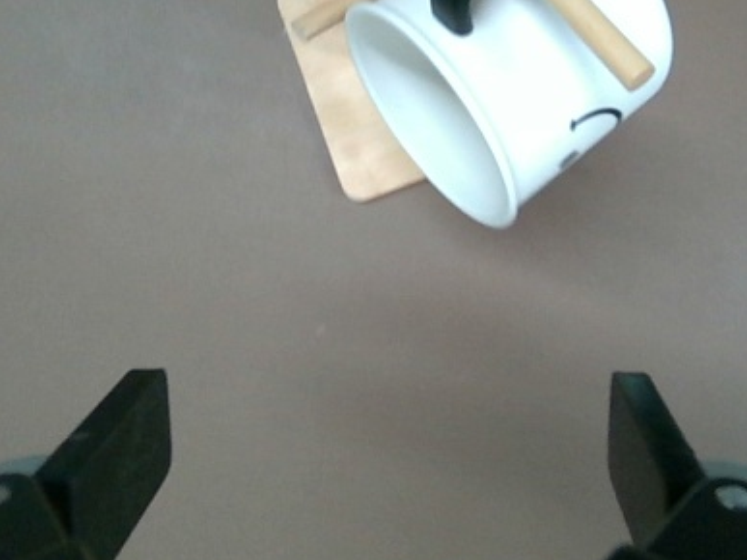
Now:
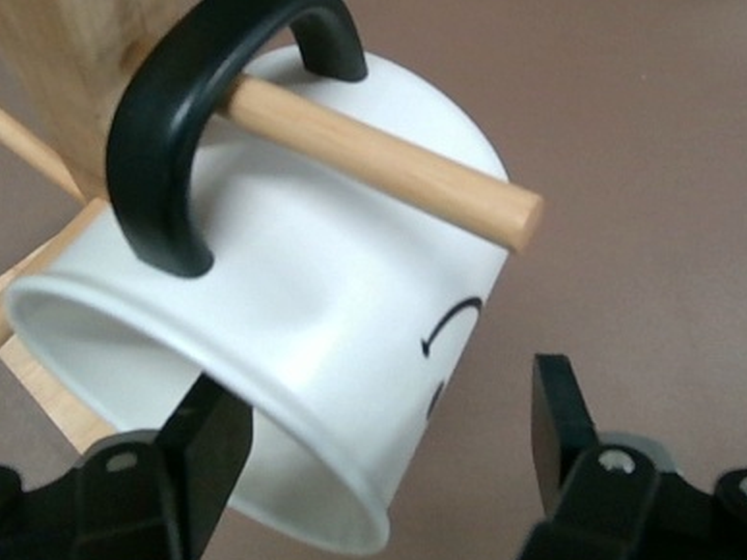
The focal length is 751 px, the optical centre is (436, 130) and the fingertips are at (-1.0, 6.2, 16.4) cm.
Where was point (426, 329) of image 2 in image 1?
[576, 115]
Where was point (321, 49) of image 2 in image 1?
out of view
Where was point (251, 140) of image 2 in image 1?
out of view
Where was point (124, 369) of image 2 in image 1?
[391, 75]
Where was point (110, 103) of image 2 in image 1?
out of view
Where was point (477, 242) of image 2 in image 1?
[614, 77]
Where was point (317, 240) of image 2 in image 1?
[531, 39]
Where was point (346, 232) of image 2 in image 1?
[548, 42]
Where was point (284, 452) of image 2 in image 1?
[476, 152]
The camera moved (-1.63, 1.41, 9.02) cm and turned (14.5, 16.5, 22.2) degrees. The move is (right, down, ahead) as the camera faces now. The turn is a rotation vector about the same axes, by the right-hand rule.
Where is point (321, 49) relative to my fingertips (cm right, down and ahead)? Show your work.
Same point in image 1: out of view, so can't triangulate
Depth: about 16.7 cm
Right of the camera = (x - centre x) * depth / focal length = (321 - 436) * 16.7 / 751 = -2.6 cm
Down from the camera = (y - centre y) * depth / focal length = (49 - 130) * 16.7 / 751 = -1.8 cm
From the fingertips = (right, down, depth) - fingertips = (-2.6, -1.8, 16.7) - (-1.0, 6.2, 16.4) = (-1.6, -8.0, 0.3) cm
Between the fingers? no
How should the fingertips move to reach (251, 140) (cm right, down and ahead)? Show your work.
Same point in image 1: out of view, so can't triangulate
Depth: about 15.3 cm
Right of the camera = (x - centre x) * depth / focal length = (251 - 436) * 15.3 / 751 = -3.8 cm
Down from the camera = (y - centre y) * depth / focal length = (140 - 130) * 15.3 / 751 = 0.2 cm
From the fingertips = (right, down, depth) - fingertips = (-3.8, 0.2, 15.3) - (-1.0, 6.2, 16.4) = (-2.8, -6.0, -1.1) cm
Between the fingers? no
